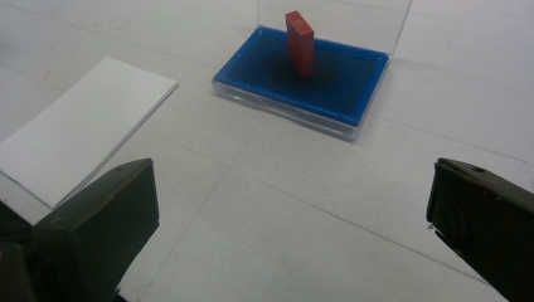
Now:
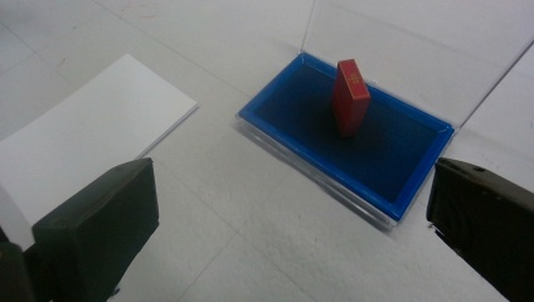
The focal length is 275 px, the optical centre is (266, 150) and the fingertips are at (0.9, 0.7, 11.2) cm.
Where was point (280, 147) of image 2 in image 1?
[254, 96]
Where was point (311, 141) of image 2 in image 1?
[278, 86]
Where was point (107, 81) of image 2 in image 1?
[92, 80]
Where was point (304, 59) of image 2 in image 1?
[261, 31]
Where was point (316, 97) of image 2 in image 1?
[276, 55]
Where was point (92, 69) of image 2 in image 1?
[76, 75]
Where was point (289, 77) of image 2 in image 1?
[251, 45]
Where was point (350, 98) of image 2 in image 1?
[299, 35]
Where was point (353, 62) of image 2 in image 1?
[296, 12]
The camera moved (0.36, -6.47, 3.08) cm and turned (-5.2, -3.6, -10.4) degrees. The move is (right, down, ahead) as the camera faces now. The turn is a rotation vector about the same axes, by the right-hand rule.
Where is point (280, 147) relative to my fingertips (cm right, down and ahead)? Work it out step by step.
Match in image 1: (254, 96)
Lens distortion: small
Corrected for the turn = (254, 96) rotated by (5.2, 3.6, 10.4) degrees = (284, 70)
Disparity in y = 70 - 147 = -77 px
Pixels from centre = 70 - 150 = -80 px
Depth = (focal length * move down - pixels from centre * move ahead) / disparity = (275 * (-6.47) - (-80) * 3.08) / (-77) = (-1779.25 - (-246.4)) / (-77) = -1532.85 / (-77) = 19.9 cm
Right of the camera = (x - centre x) * depth / focal length = (280 - 266) * 19.9 / 275 = 1.0 cm
Down from the camera = (y - centre y) * depth / focal length = (147 - 150) * 19.9 / 275 = -0.2 cm
Offset = (right, down, depth) - fingertips = (1.0, -0.2, 19.9) - (0.9, 0.7, 11.2) = (0.1, -0.9, 8.7) cm
If I closed now, would that point be between the fingertips? no
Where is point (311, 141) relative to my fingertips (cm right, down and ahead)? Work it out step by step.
Match in image 1: (278, 86)
Lens distortion: small
Corrected for the turn = (278, 86) rotated by (5.2, 3.6, 10.4) degrees = (310, 64)
Disparity in y = 64 - 141 = -77 px
Pixels from centre = 64 - 150 = -86 px
Depth = (focal length * move down - pixels from centre * move ahead) / disparity = (275 * (-6.47) - (-86) * 3.08) / (-77) = (-1779.25 - (-264.88)) / (-77) = -1514.37 / (-77) = 19.7 cm
Right of the camera = (x - centre x) * depth / focal length = (311 - 266) * 19.7 / 275 = 3.2 cm
Down from the camera = (y - centre y) * depth / focal length = (141 - 150) * 19.7 / 275 = -0.6 cm
Offset = (right, down, depth) - fingertips = (3.2, -0.6, 19.7) - (0.9, 0.7, 11.2) = (2.3, -1.3, 8.5) cm
If I closed now, would that point be between the fingertips? no
